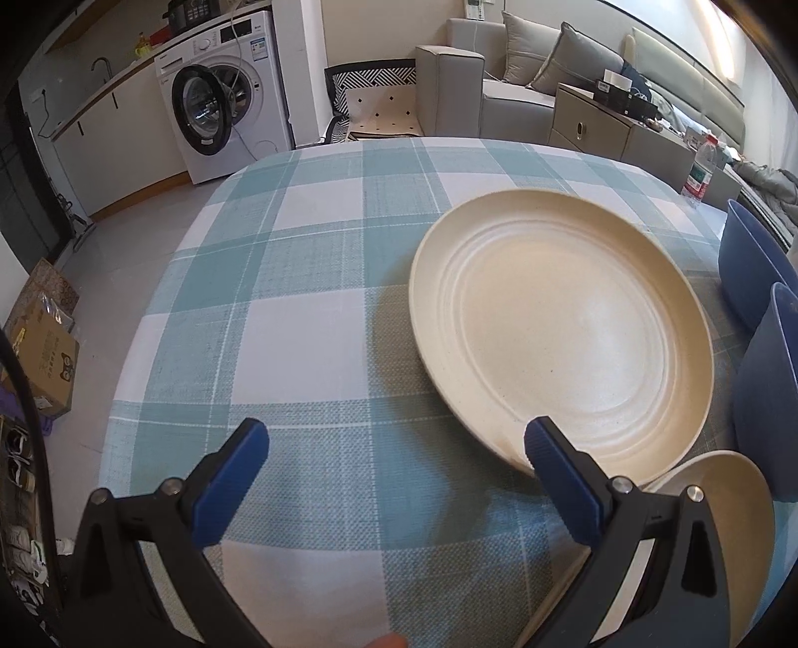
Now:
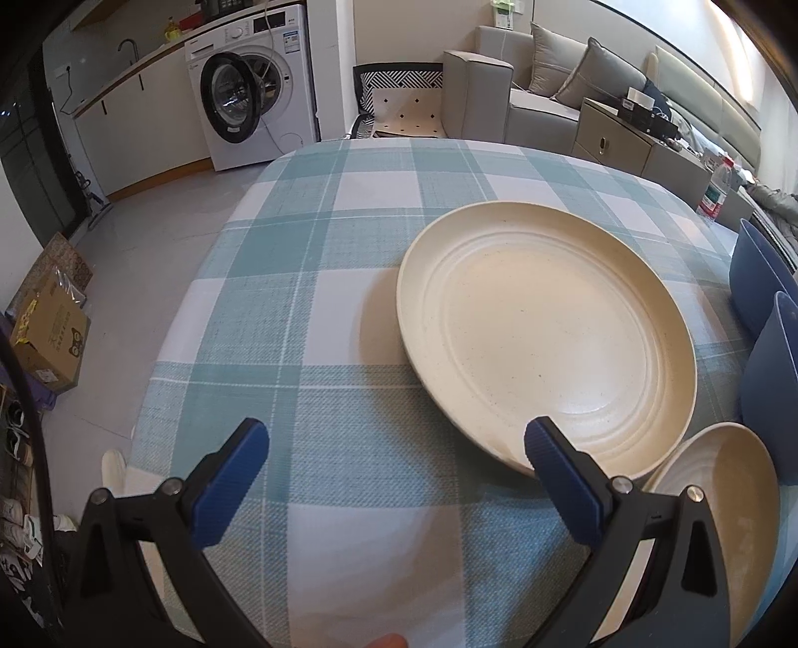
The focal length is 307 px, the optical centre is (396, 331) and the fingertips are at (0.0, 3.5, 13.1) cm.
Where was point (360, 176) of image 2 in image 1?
[305, 189]
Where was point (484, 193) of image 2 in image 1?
[433, 194]
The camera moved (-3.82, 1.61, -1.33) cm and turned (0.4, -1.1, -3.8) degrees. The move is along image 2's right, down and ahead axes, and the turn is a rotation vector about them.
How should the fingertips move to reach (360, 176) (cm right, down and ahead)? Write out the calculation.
Same point in image 1: (305, 189)
Lens distortion: too large to triangulate
Depth ≈ 28.2 cm
Right of the camera ≈ -3.7 cm
Down from the camera ≈ -15.8 cm
From the fingertips = (right, down, depth) − fingertips = (-3.7, -15.8, 28.2) − (0.0, 3.5, 13.1) = (-3.7, -19.3, 15.1) cm
Would closing now pinch that exact spot? no
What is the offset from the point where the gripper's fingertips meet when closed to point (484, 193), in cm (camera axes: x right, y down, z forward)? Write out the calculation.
Same point in image 1: (433, 194)
Lens distortion: too large to triangulate
Depth ≈ 26.3 cm
Right of the camera ≈ 8.4 cm
Down from the camera ≈ -13.2 cm
From the fingertips = (right, down, depth) − fingertips = (8.4, -13.2, 26.3) − (0.0, 3.5, 13.1) = (8.4, -16.7, 13.2) cm
Would closing now pinch that exact spot? no
